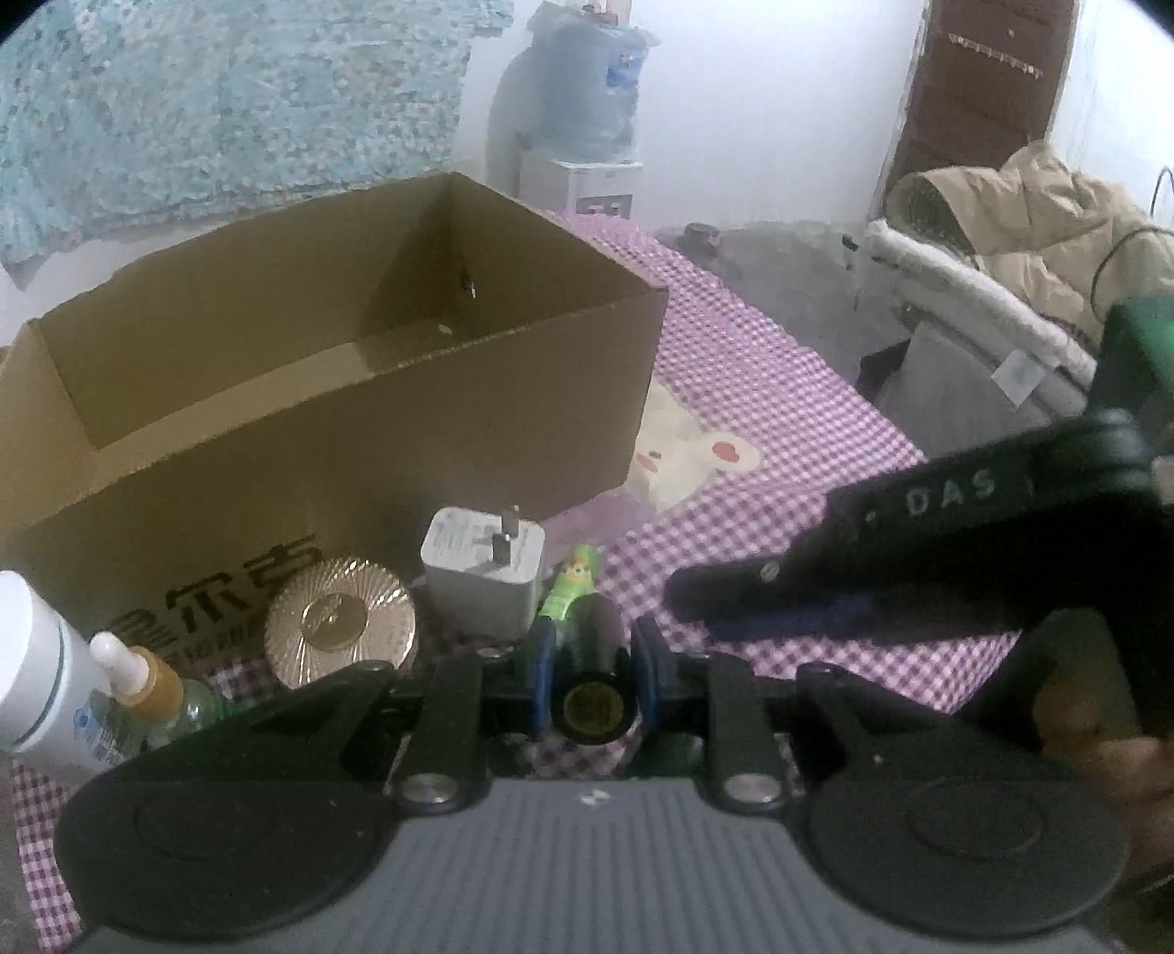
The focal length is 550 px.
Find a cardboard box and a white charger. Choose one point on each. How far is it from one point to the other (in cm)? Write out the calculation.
Cardboard box: at (238, 379), depth ≈ 31.9 cm
White charger: at (483, 561), depth ≈ 19.7 cm
Gap across the image ≈ 23.3 cm
Depth gap = 31.9 - 19.7 = 12.2 cm
Total distance = √(gap across the image² + depth gap²) = √(23.3² + 12.2²) = 26.3 cm
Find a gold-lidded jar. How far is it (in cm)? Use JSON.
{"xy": [344, 610], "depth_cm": 18.2}
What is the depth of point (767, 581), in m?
0.15
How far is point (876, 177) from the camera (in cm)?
210.5
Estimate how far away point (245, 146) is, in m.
0.89
